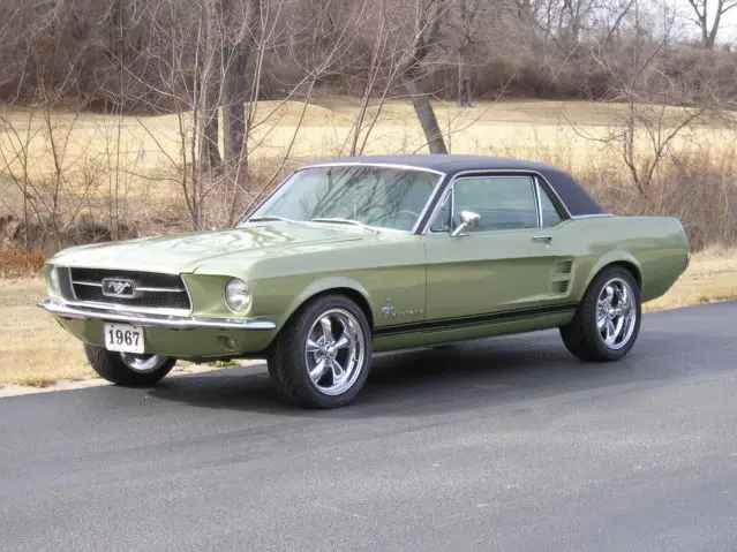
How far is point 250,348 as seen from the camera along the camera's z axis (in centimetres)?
803

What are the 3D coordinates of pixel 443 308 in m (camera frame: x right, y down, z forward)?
(0.49, 0.21, 8.99)

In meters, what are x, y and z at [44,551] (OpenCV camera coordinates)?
(-1.26, 1.07, 5.39)

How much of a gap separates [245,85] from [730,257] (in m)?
7.79

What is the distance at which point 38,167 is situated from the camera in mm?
24169

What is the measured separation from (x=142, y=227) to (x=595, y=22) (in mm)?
16085

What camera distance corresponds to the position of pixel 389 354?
431 inches

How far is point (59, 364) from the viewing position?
33.1ft

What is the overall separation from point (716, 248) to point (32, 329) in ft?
41.5

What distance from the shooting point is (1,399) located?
8679 mm

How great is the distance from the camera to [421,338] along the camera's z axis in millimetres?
8945

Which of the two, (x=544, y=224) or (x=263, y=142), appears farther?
(x=263, y=142)

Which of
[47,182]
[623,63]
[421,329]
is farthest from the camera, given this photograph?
[623,63]

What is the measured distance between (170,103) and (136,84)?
2430 millimetres

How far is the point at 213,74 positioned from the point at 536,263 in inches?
317

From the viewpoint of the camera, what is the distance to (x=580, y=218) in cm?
1039

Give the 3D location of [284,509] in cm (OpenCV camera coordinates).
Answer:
(-37, 102, 604)

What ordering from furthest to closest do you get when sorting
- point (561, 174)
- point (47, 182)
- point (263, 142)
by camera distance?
point (47, 182) → point (263, 142) → point (561, 174)

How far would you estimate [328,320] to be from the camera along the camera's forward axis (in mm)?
8367

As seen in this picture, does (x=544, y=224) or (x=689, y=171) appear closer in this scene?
(x=544, y=224)

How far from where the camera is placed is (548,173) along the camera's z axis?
1038cm

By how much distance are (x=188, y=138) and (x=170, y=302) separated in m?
10.6

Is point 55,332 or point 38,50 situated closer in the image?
point 55,332
